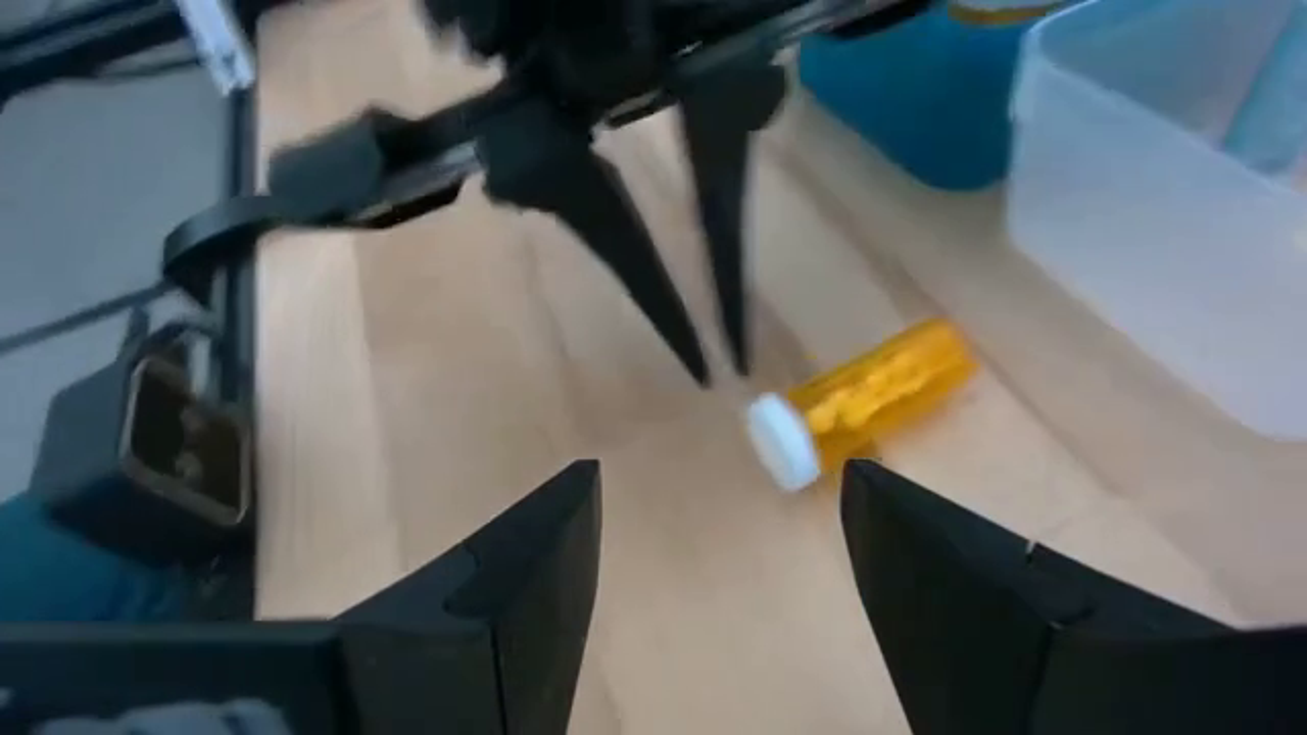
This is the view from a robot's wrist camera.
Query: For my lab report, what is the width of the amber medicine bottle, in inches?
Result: Just about 0.9 inches.
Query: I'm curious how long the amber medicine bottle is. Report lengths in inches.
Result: 2.7 inches end to end.
